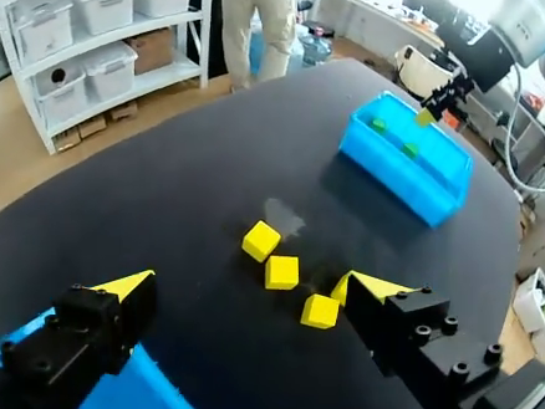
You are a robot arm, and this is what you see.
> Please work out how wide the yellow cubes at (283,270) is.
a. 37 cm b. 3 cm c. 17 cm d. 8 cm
b. 3 cm
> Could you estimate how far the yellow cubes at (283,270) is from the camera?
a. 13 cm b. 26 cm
b. 26 cm
